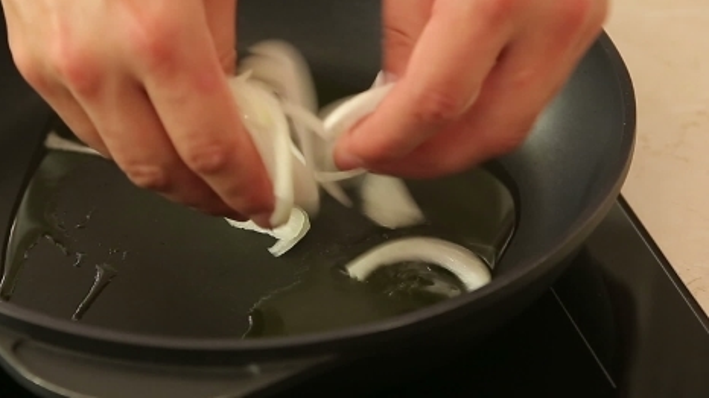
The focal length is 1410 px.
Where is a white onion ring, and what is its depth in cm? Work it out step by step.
Location: (423, 254)
Edges: (353, 259), (486, 265)
Size in the image = sqrt((486 - 353)^2 + (265 - 259)^2) = 133 px
True size ≈ 4.6 cm
Distance = focal length * true size / size in the image = 1410 * 4.6 / 133 = 48.8 cm
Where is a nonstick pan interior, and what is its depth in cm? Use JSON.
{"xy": [172, 255], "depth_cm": 49.5}
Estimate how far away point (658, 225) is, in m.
0.502
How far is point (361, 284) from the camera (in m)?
0.481
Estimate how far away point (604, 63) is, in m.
0.491
